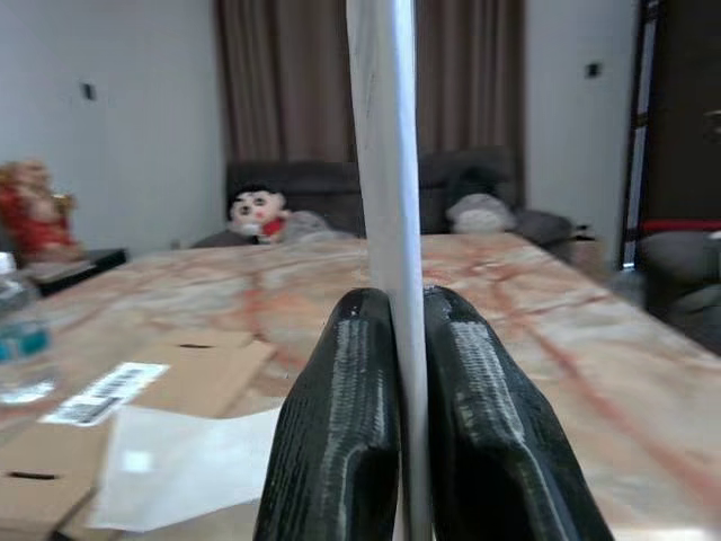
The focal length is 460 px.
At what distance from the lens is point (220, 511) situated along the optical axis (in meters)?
0.277

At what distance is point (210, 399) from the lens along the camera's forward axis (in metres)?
0.391

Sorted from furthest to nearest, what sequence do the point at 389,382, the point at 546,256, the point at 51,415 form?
the point at 546,256
the point at 51,415
the point at 389,382

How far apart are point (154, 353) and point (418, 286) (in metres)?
0.478

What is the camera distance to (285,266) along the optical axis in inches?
35.10

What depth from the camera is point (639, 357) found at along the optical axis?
17.21 inches

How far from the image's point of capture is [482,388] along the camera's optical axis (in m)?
0.060

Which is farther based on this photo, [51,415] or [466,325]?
[51,415]

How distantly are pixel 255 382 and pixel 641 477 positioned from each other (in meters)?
0.317

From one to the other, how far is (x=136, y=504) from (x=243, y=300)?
0.437 meters

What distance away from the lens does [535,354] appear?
0.456m

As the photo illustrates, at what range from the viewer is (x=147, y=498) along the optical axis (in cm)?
28.3

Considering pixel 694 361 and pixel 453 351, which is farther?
pixel 694 361

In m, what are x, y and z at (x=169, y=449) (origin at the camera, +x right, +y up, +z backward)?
(-0.138, -0.129, -0.325)

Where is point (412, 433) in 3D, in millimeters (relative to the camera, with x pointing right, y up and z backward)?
(7, -24, -67)

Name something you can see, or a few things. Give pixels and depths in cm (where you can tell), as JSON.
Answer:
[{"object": "white paper sheet", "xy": [181, 464], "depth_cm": 31.2}, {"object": "strip", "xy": [386, 168]}]

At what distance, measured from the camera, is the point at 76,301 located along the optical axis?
31.17 inches

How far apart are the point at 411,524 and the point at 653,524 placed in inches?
10.26
